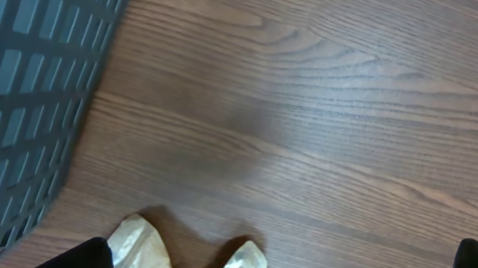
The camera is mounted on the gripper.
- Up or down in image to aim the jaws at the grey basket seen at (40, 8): up
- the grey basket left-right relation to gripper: left
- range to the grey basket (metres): 0.184
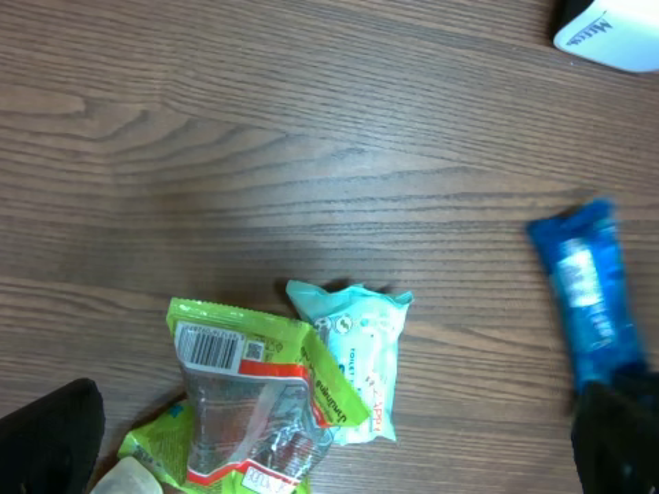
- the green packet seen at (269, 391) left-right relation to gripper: left
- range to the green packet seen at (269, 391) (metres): 0.261
